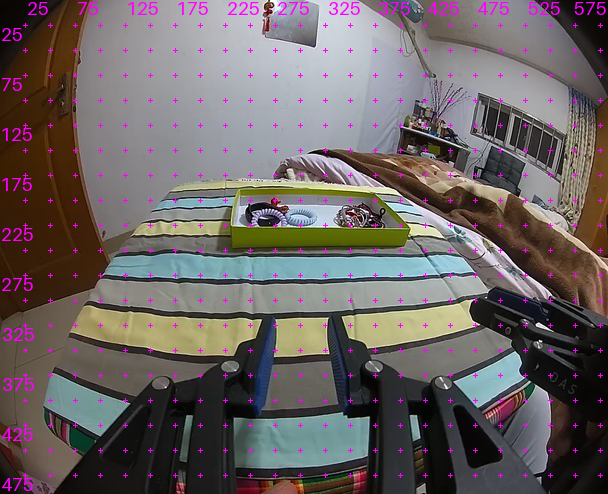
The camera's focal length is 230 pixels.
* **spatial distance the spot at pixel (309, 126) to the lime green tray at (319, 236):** 1476 mm
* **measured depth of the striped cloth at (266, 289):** 264 mm
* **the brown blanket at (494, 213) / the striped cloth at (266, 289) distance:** 772 mm
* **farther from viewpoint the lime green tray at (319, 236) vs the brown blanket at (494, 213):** the brown blanket
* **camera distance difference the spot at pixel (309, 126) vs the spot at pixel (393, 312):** 1225 mm
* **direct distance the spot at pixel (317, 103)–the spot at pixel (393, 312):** 1647 mm
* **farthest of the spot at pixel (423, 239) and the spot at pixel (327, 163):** the spot at pixel (327, 163)
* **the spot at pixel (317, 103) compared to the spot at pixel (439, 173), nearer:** the spot at pixel (439, 173)
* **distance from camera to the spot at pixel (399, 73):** 1608 mm
